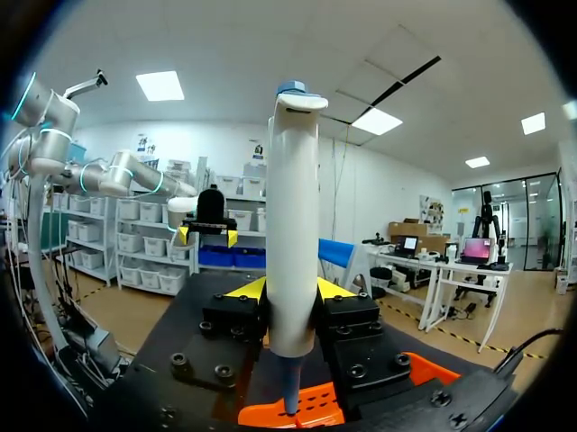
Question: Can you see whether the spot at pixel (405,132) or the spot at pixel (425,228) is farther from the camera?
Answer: the spot at pixel (425,228)

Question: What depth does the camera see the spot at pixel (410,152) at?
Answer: ~3.24 meters

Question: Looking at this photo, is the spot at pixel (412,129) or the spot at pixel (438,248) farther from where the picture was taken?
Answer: the spot at pixel (438,248)

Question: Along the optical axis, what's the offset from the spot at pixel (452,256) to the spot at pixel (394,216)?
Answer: ~2.15 meters

